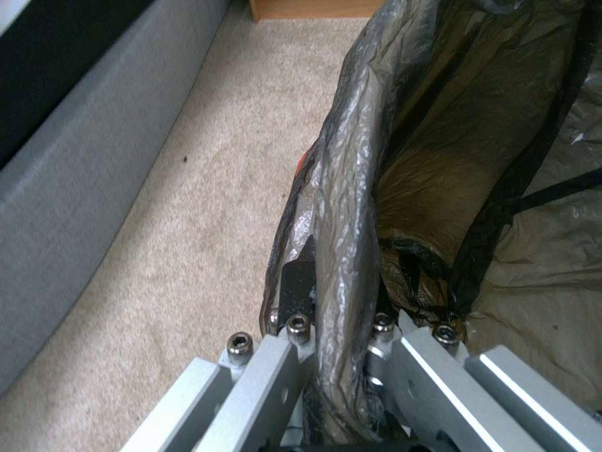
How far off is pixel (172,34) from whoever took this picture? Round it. 76 centimeters.
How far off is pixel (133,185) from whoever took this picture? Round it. 69 centimeters.
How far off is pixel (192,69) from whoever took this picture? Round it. 87 centimeters.
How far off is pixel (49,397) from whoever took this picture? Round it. 52 centimeters.
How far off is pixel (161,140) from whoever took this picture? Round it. 77 centimeters.
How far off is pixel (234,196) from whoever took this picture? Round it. 67 centimeters.
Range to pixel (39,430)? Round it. 49 centimeters.
